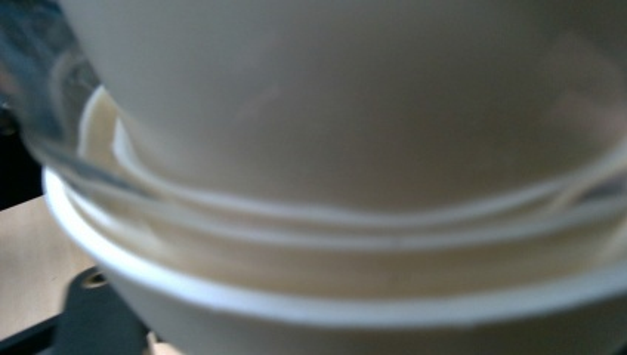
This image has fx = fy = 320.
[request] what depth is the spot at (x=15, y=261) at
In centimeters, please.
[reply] About 28.9 cm from the camera.
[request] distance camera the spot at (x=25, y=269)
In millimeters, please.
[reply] That's 279 mm.
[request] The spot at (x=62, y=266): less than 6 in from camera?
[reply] Nope
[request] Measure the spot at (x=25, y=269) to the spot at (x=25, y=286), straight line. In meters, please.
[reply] Best guess: 0.021 m.
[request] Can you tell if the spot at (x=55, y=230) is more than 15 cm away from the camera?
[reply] Yep
